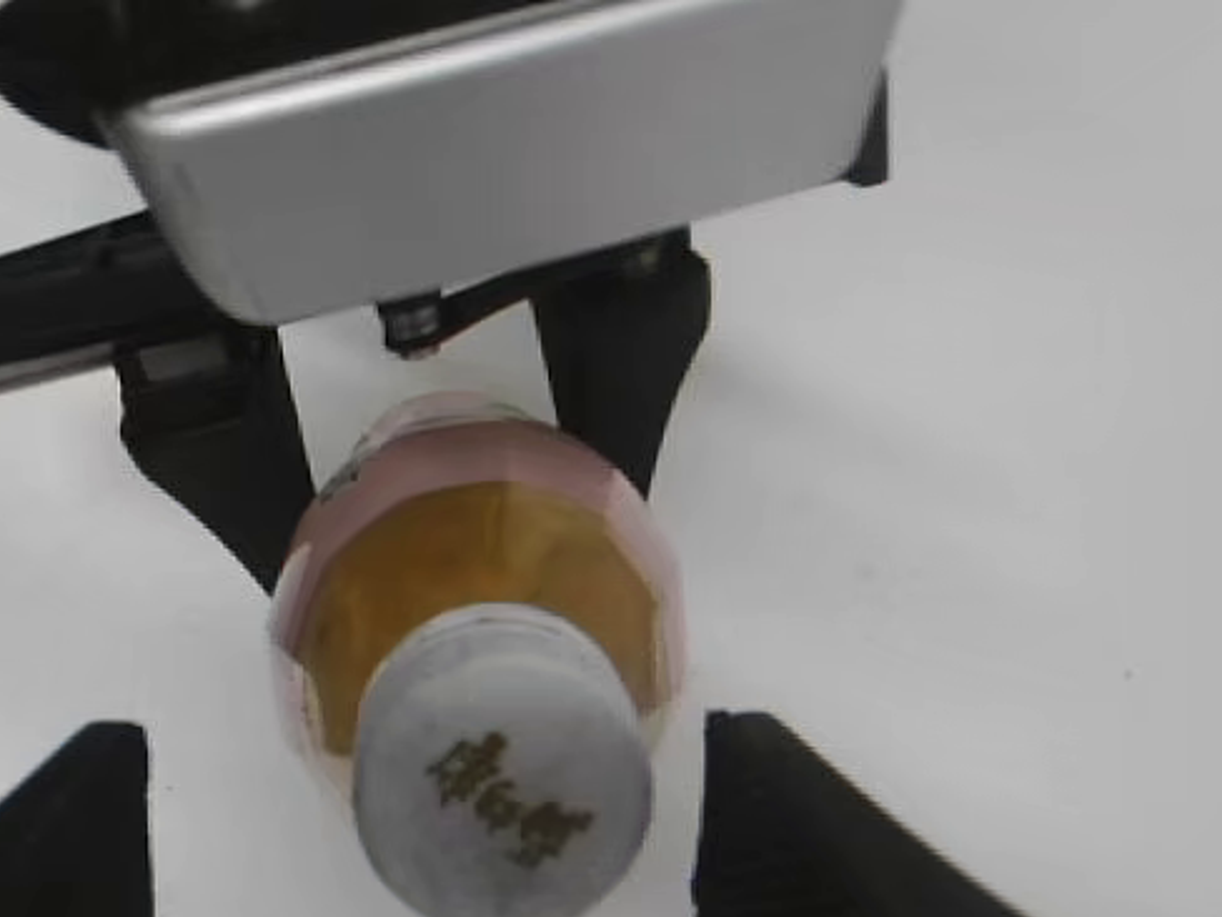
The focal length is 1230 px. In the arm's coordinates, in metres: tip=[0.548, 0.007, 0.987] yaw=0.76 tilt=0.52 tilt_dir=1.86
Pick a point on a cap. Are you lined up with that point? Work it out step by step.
Cap: pixel (504, 777)
Going straight down, the gripper lands at: (434, 813)
Offset right in the image ~ 0.006 m
Offset up in the image ~ 0.004 m
Image right, in the arm's axes = (cos(yaw), sin(yaw)) = (cos(0.76), sin(0.76)) = (0.725, 0.689)
Image up, in the arm's axes = (-sin(yaw), cos(yaw)) = (-0.689, 0.725)
Move = offset right * image right + offset up * image up = 0.006 * (0.725, 0.689) + 0.004 * (-0.689, 0.725) = (0.002, 0.007) m
Target = tip + move = (0.548, 0.007) + (0.002, 0.007) = (0.550, 0.014) m
Length of the move = sqrt(0.002**2 + 0.007**2) = 0.007 m
Lined up (within 0.02 m)? 0.007 < 0.02, so yes
